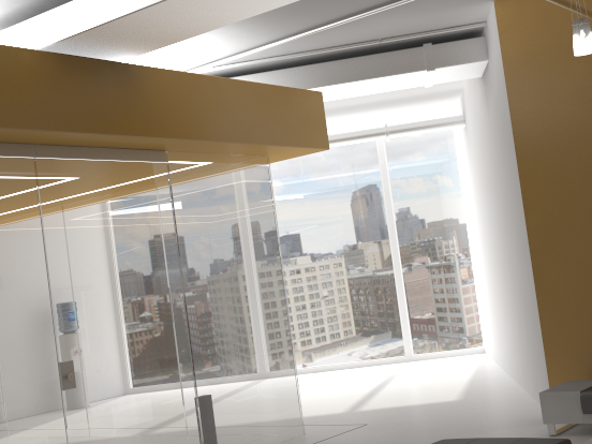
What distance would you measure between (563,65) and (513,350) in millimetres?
4656

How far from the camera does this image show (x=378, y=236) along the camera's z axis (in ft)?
60.7

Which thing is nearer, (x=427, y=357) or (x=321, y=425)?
(x=321, y=425)

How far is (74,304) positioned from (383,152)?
1083 cm

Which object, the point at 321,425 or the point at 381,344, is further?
the point at 381,344

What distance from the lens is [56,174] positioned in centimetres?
861

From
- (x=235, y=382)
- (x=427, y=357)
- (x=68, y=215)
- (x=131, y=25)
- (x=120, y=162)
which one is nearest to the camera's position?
(x=131, y=25)

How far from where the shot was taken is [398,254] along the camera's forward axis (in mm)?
18385

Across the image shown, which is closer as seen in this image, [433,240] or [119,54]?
[119,54]

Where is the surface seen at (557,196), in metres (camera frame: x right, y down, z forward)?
(2.72, -0.26, 10.07)

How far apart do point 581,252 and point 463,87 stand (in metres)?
5.84

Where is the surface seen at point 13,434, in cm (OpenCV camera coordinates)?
(-236, 178, 782)

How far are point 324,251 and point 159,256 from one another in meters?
9.26

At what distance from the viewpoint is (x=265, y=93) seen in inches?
414

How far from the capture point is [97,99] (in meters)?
8.46

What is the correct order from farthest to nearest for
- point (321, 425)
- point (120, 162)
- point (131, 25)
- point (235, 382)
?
point (321, 425) > point (235, 382) > point (120, 162) > point (131, 25)

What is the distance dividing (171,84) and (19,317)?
9.03 feet

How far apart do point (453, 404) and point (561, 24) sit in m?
4.80

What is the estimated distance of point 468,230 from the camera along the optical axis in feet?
59.9

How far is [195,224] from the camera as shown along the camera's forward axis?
32.9 feet

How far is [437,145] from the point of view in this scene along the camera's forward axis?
60.6 feet

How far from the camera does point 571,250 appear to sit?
9989 millimetres

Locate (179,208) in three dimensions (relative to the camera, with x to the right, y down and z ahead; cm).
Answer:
(-121, -14, 985)
